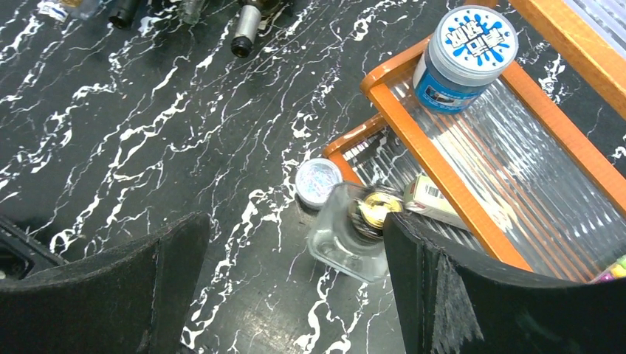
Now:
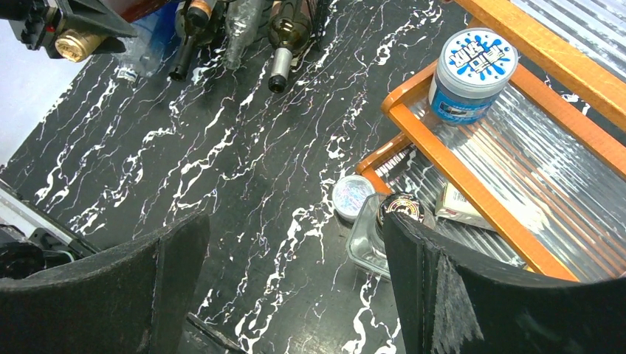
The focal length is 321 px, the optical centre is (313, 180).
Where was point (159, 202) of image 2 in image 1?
[90, 171]
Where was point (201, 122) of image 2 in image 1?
[149, 81]
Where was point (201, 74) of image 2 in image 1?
[151, 25]
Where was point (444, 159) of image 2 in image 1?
[425, 150]
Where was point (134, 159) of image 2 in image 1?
[61, 118]
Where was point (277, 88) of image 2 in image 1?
[241, 52]
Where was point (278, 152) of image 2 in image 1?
[237, 125]
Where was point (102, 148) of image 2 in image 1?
[19, 100]
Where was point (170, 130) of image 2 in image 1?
[108, 88]
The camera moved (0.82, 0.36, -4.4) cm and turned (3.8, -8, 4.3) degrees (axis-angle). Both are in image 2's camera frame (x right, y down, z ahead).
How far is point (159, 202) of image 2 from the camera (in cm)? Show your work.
In image 1: (90, 171)
Lens distortion: small
With the camera's turn undone = (90, 171) rotated by (-3.8, 8, -4.3) degrees = (151, 206)
Parallax in x = 151 - 159 = -8 px, too small to triangulate
Estimated depth: about 53.8 cm
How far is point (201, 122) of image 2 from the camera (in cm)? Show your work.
In image 1: (149, 81)
Lens distortion: small
With the camera's turn undone = (149, 81) rotated by (-3.8, 8, -4.3) degrees = (199, 119)
Parallax in y = 119 - 122 = -3 px, too small to triangulate
Estimated depth: about 57.5 cm
